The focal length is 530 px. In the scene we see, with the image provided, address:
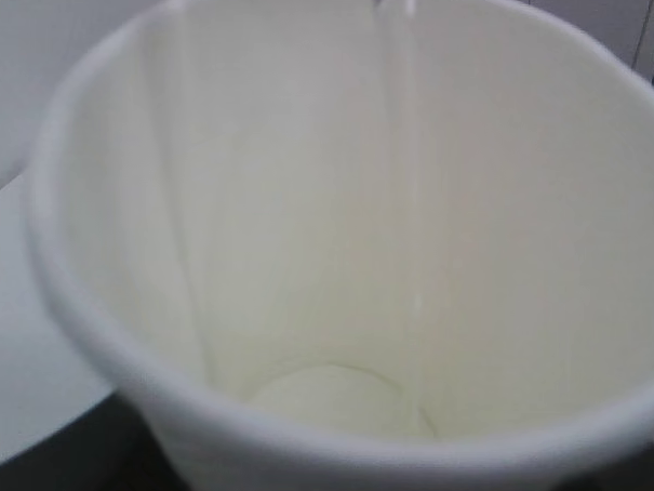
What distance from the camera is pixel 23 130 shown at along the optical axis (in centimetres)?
58.9

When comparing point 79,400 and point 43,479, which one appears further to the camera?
point 79,400

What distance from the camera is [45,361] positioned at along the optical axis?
37.1 cm

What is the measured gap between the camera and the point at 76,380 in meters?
0.357

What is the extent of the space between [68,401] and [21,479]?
1.027ft

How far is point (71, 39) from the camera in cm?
60.3

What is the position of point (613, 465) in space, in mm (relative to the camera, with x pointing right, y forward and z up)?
(36, 68, -28)

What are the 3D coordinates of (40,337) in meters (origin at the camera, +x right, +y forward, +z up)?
(-0.206, 0.389, -0.066)

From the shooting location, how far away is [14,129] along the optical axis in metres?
0.579

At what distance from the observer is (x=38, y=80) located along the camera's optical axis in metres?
0.586

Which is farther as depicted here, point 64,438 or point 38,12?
point 38,12

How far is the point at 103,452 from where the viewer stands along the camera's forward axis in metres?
0.073

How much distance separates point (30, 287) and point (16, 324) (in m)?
0.043

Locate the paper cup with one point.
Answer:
[339, 254]

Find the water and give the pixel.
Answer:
(406, 145)

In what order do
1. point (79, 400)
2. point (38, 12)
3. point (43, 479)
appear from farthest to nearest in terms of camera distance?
1. point (38, 12)
2. point (79, 400)
3. point (43, 479)

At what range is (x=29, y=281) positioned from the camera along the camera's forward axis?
439 mm

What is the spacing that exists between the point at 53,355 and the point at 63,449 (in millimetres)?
342

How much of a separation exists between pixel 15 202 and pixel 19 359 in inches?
8.98
